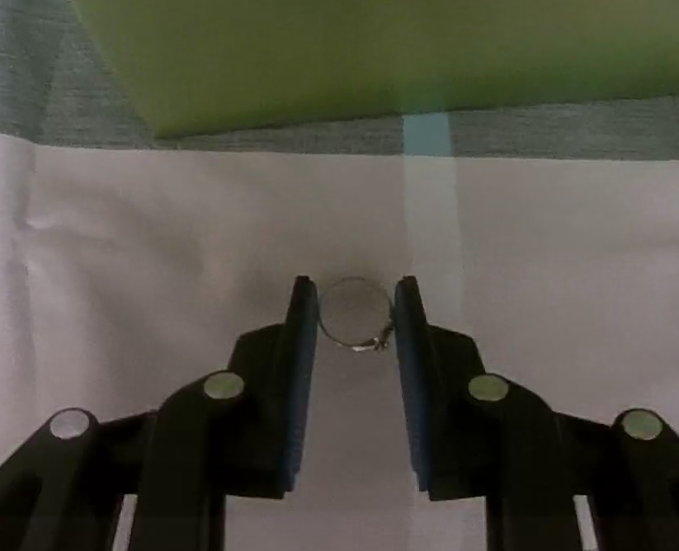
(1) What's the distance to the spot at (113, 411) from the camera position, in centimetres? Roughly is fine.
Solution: 13 centimetres
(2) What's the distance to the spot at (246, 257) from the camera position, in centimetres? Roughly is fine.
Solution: 14 centimetres
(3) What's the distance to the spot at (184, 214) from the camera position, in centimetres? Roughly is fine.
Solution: 14 centimetres
